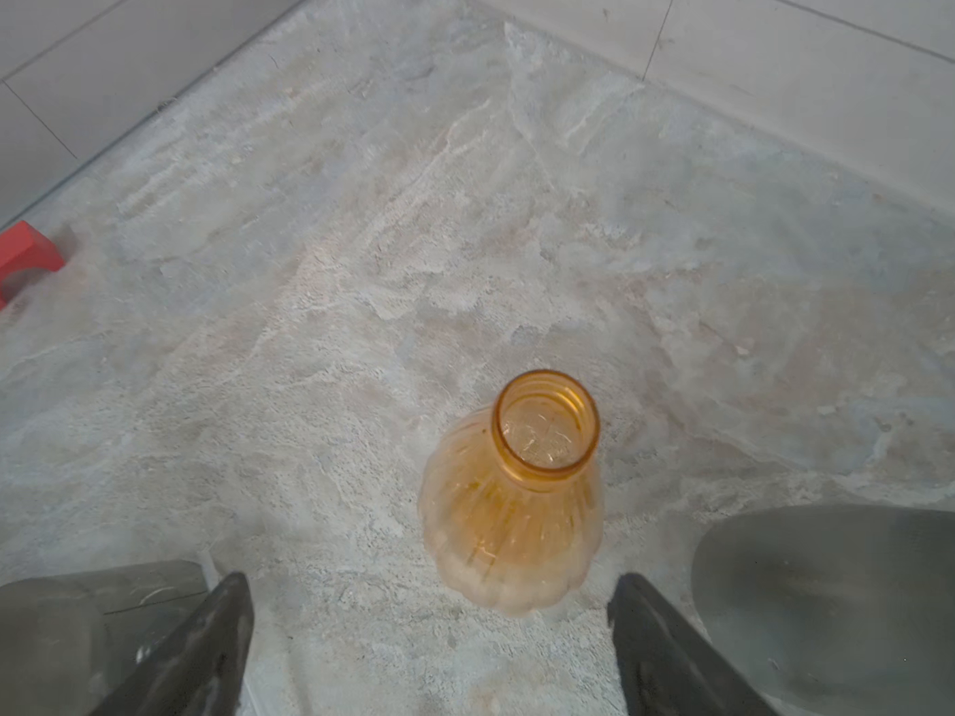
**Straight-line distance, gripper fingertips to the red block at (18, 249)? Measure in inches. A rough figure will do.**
around 17 inches

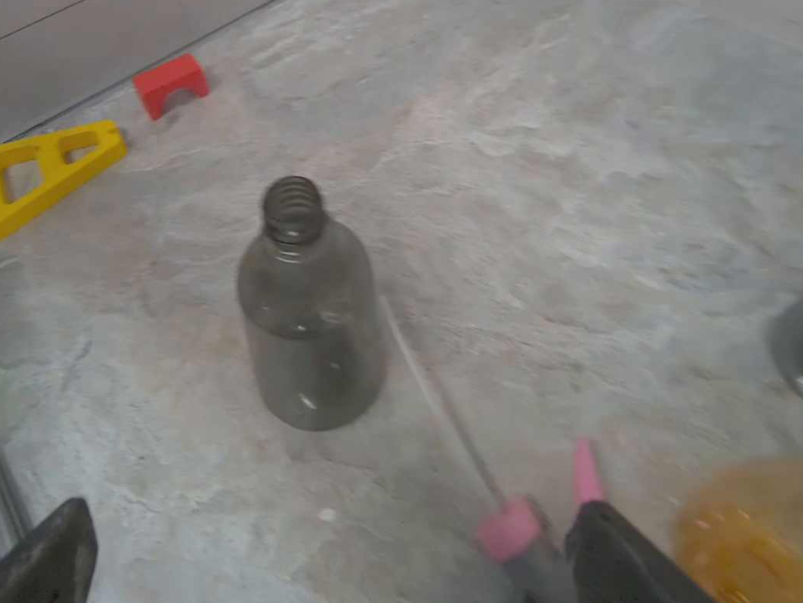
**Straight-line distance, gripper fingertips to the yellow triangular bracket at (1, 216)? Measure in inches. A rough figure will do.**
around 17 inches

